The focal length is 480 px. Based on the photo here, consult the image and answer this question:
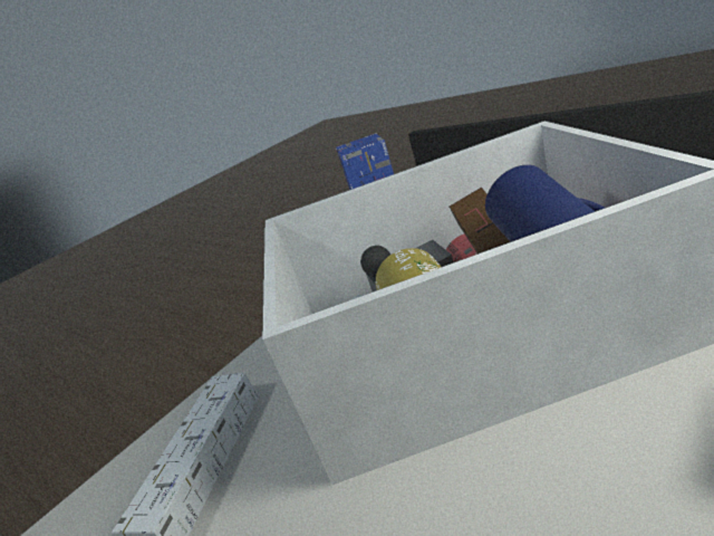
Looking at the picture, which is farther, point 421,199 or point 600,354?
point 421,199

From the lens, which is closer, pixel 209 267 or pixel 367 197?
pixel 367 197

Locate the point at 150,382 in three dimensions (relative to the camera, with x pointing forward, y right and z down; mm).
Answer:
(1906, -818, 452)

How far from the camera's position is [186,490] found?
452 mm

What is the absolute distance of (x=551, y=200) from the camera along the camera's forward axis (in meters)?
0.432

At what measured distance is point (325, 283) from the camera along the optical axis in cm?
68.3

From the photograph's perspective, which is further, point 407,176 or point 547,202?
point 407,176

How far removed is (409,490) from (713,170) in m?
0.365

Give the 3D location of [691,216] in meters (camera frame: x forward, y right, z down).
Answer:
(0.393, 0.272, -0.042)

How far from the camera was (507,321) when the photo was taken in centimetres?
40.4

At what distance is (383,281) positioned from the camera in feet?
1.732

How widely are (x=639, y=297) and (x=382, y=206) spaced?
33.3 centimetres

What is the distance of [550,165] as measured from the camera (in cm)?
65.7

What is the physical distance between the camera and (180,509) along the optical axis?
440 millimetres

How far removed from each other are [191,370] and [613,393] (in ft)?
5.656

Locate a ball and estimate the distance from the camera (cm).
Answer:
(373, 259), 57.6 cm

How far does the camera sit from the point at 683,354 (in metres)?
0.454

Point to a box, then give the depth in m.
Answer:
(191, 461), 0.469 m

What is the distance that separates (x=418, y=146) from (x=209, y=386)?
0.628m
